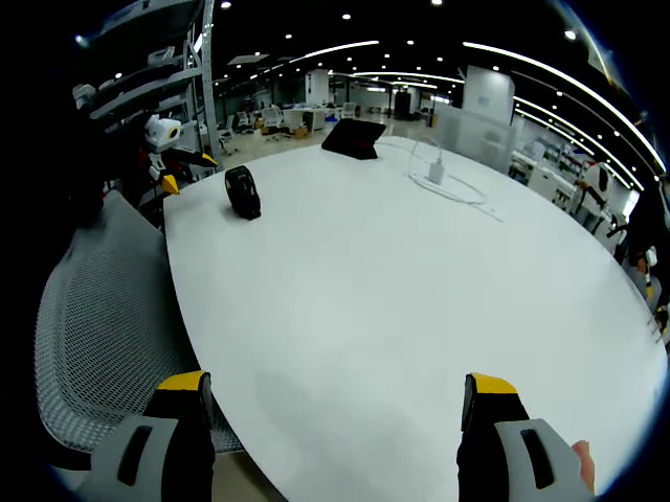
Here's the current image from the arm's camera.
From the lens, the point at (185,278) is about 0.264 metres away.
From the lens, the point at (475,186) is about 0.492 metres away.
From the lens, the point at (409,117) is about 4.636 metres away.
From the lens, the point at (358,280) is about 0.261 metres away.
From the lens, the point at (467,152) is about 0.927 metres away.
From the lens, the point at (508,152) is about 0.780 metres away.
